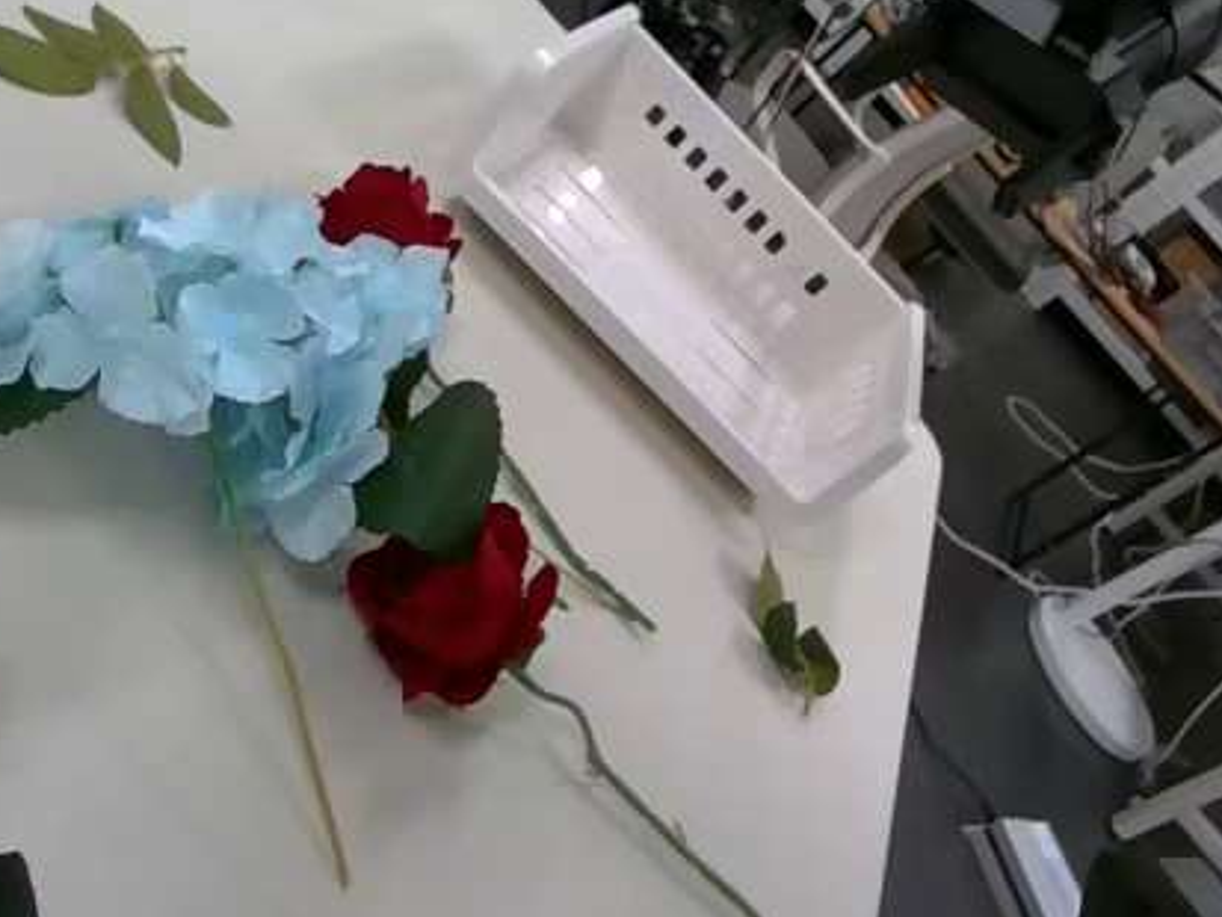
If the stem @ (679, 841) were nudged slightly to the left in the image, would the gap between it and the large green leaf @ (442, 474) in the photo shrink?
yes
Would 'it's to the left of the bloom @ (451, 631)' be a correct hint for locating the stem @ (679, 841) in this photo?
no
